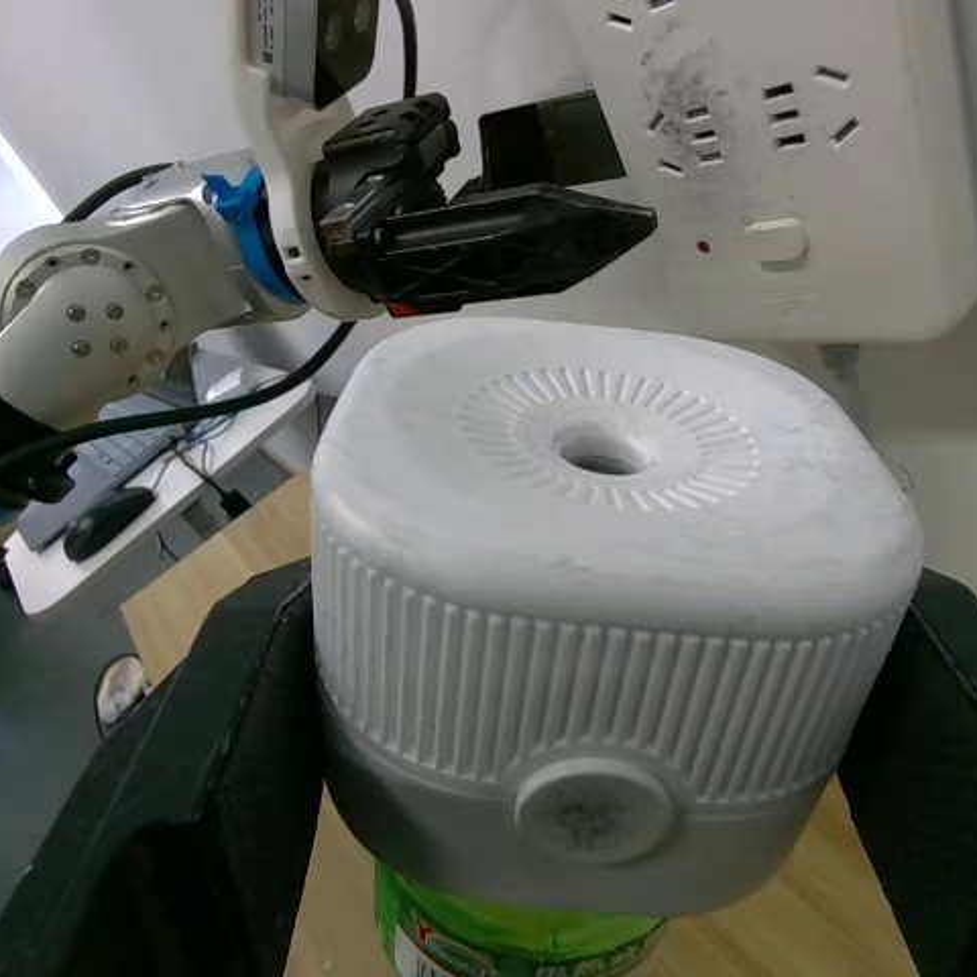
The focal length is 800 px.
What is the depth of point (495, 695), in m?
0.064
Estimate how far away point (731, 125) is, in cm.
23.0
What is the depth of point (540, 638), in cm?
6.2
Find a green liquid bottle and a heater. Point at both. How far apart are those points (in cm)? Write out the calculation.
Green liquid bottle: pixel (501, 947), depth ≈ 8.6 cm
Heater: pixel (603, 591), depth ≈ 6.1 cm
Offset in the image plane ≈ 4.3 cm
Depth offset = 8.6 − 6.1 = 2.5 cm
Distance = √(offset in the image plane² + depth offset²) = √(4.3² + 2.5²) = 5.0 cm
